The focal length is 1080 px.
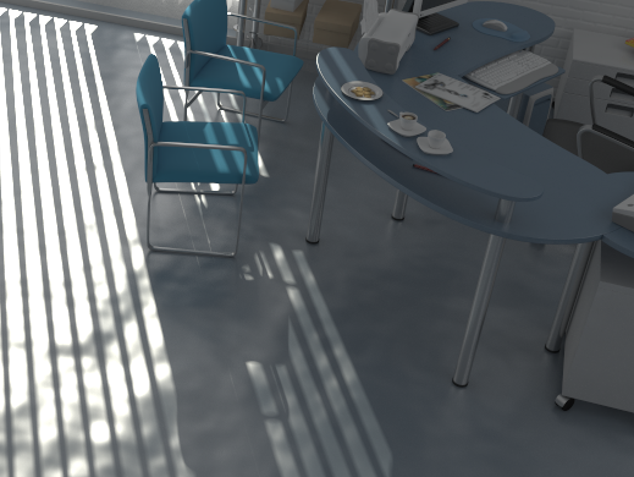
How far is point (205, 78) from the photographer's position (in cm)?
529

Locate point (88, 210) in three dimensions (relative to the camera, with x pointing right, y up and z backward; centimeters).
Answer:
(-105, 13, -491)

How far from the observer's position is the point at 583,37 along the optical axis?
6020 millimetres

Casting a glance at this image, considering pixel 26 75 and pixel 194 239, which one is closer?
pixel 194 239

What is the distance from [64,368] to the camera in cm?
402

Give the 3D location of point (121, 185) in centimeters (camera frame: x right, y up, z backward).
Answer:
(-93, 25, -513)

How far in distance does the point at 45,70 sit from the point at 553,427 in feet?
11.5

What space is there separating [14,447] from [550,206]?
2.07 meters

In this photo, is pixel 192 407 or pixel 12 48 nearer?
pixel 192 407

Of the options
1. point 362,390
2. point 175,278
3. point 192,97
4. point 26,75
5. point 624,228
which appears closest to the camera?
point 624,228

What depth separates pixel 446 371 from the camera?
4.29 m

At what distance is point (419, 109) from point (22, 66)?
266 centimetres

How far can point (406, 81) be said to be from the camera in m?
4.65

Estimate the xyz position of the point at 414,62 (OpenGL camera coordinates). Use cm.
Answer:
(43, 77, -483)

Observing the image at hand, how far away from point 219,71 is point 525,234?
216 cm

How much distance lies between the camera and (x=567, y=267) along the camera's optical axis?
500 centimetres

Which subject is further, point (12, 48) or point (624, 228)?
point (12, 48)

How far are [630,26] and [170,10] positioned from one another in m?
2.75

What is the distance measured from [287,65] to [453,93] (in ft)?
3.89

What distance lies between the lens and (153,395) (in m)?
3.96

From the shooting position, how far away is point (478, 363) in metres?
4.35

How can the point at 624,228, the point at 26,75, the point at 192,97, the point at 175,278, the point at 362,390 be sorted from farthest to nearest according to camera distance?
the point at 26,75 → the point at 192,97 → the point at 175,278 → the point at 362,390 → the point at 624,228

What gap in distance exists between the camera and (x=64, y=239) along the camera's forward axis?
15.5 ft
